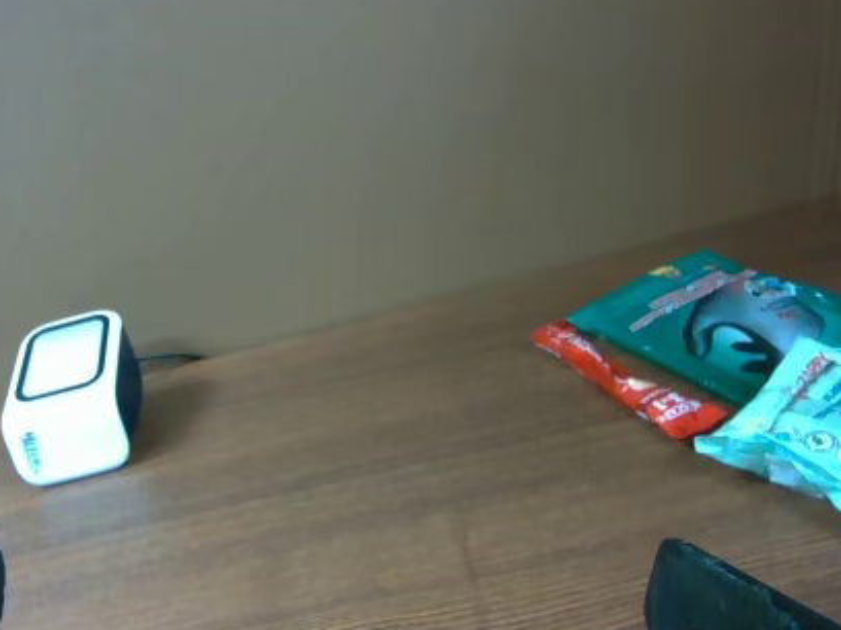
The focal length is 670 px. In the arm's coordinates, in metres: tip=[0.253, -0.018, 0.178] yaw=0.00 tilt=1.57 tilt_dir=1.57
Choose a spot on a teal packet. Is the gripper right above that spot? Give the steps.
Teal packet: pixel (823, 433)
Spot straight below the gripper: below the image
Error right in the image ~ 0.203 m
Error up in the image ~ 0.191 m
Image right, in the arm's axes = (cos(yaw), sin(yaw)) = (cos(0.00), sin(0.00)) = (1.000, 0.000)
Image up, in the arm's axes = (-sin(yaw), cos(yaw)) = (0.000, 1.000)
Move = error right * image right + error up * image up = 0.203 * (1.000, 0.000) + 0.191 * (0.000, 1.000) = (0.203, 0.191) m
New position = tip + move = (0.253, -0.018) + (0.203, 0.191) = (0.456, 0.173) m
Length of the move = sqrt(0.203**2 + 0.191**2) = 0.279 m
Lined up (within 0.02 m)? 0.279 >= 0.02, so no
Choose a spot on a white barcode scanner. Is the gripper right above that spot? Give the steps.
White barcode scanner: pixel (77, 388)
Spot straight below the gripper: below the image
Error right in the image ~ -0.222 m
Error up in the image ~ 0.359 m
Image right, in the arm's axes = (cos(yaw), sin(yaw)) = (cos(0.00), sin(0.00)) = (1.000, 0.000)
Image up, in the arm's axes = (-sin(yaw), cos(yaw)) = (0.000, 1.000)
Move = error right * image right + error up * image up = -0.222 * (1.000, 0.000) + 0.359 * (0.000, 1.000) = (-0.222, 0.359) m
New position = tip + move = (0.253, -0.018) + (-0.222, 0.359) = (0.031, 0.341) m
Length of the move = sqrt((-0.222)**2 + 0.359**2) = 0.422 m
Lined up (within 0.02 m)? 0.422 >= 0.02, so no
